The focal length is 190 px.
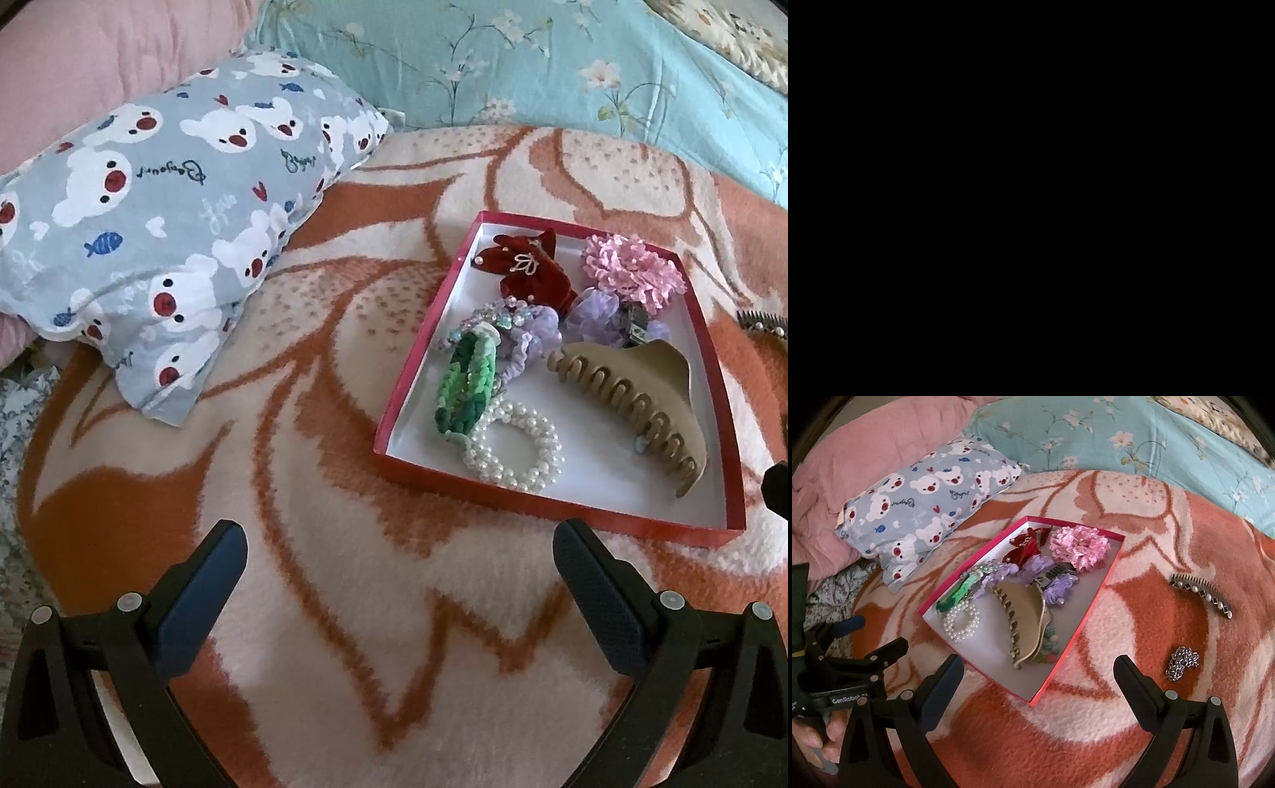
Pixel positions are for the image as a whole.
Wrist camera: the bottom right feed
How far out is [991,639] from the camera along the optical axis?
0.719ft

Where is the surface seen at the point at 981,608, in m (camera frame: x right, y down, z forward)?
(-0.078, 0.008, 0.252)

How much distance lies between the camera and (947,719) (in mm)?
154

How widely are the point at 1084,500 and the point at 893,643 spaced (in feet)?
1.50

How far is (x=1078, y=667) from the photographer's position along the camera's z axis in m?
0.18

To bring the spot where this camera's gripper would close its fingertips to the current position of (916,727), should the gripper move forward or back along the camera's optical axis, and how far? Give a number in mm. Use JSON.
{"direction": "back", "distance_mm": 83}

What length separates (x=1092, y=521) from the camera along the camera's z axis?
350 millimetres

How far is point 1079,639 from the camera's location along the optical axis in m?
0.21

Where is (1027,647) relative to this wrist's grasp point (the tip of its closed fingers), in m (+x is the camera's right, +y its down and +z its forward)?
(-0.011, 0.007, 0.049)

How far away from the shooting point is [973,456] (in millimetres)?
384

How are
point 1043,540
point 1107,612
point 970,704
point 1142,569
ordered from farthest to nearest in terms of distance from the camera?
point 1043,540, point 1142,569, point 1107,612, point 970,704

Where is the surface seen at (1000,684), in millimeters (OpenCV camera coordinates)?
(-39, 87, 181)

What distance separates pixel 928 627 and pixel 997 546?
0.19 m

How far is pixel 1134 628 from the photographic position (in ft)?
0.68

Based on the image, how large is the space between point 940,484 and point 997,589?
34.2 cm

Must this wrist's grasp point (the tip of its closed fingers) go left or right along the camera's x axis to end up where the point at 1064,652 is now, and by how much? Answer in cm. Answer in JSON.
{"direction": "right", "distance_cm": 2.5}

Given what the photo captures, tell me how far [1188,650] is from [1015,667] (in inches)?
8.44

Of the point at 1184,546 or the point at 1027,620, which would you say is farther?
the point at 1184,546

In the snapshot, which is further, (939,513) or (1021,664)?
(939,513)

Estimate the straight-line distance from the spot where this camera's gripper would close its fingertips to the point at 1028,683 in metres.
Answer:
0.07

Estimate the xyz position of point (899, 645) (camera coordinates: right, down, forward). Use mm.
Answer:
(-130, 40, 137)

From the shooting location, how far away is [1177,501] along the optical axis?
0.30m

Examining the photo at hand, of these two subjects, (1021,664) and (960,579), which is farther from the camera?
(960,579)

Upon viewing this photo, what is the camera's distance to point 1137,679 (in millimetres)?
74

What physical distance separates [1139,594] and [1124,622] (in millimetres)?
55

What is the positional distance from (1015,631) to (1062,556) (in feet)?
0.45

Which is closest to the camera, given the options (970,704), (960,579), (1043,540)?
(970,704)
